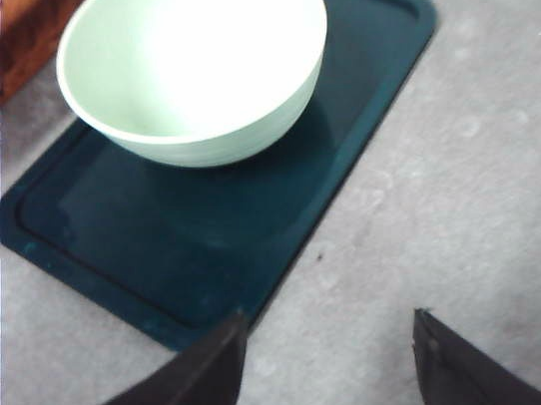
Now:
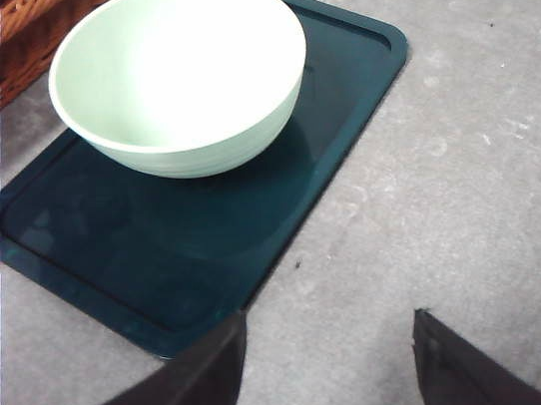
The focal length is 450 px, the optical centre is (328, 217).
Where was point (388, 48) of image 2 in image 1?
[415, 17]
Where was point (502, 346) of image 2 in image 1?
[537, 343]
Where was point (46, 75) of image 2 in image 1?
[55, 58]
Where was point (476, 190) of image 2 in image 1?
[511, 173]
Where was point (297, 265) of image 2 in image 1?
[320, 257]
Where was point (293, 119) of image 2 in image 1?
[315, 99]
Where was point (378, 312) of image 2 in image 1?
[406, 307]
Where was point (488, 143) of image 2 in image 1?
[525, 120]
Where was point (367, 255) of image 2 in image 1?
[393, 246]
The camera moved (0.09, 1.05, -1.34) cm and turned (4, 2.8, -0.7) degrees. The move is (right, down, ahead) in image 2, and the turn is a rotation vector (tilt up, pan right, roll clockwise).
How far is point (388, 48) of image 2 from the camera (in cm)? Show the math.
Same point in image 1: (415, 17)
Lens distortion: small
Without the rotation = (415, 17) rotated by (-4, -2.8, 0.7) degrees = (392, 56)
Parallax in y = 56 − 48 = 8 px, too small to triangulate
Depth ≈ 32.0 cm
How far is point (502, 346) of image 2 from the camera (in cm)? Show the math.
Same point in image 1: (537, 343)
Lens distortion: small
Without the rotation = (537, 343) rotated by (-4, -2.8, 0.7) degrees = (513, 377)
Parallax in y = 377 − 346 = 31 px
Pixels from centre = 377 − 217 = 160 px
Depth = (focal length × move down − pixels from centre × move ahead) ÷ parallax = (450 × 1.05 − 160 × (-1.34)) ÷ 31 = (472.5 − (-214.4)) ÷ 31 = 686.9 ÷ 31 = 22.2 cm
